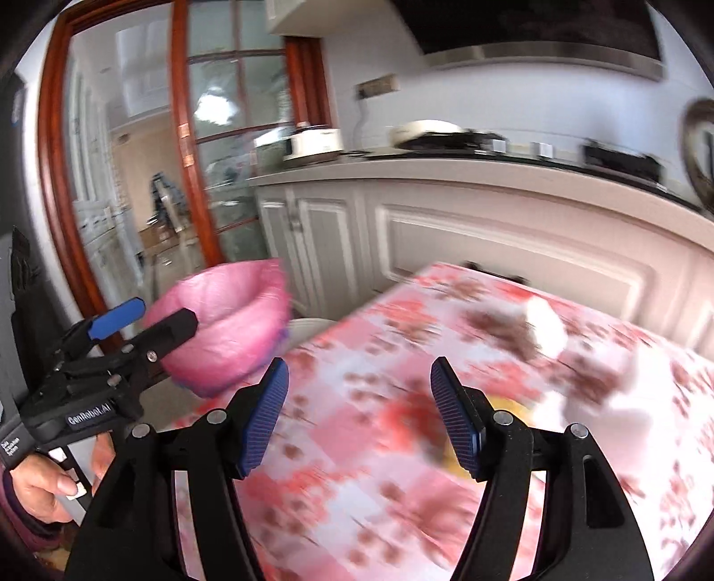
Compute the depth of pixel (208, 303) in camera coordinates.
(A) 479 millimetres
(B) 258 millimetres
A
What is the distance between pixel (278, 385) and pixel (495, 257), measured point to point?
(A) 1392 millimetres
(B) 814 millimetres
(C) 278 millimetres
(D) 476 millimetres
D
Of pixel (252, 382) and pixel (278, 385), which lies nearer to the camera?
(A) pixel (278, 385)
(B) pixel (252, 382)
A
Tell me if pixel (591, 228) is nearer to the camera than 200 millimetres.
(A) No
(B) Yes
A
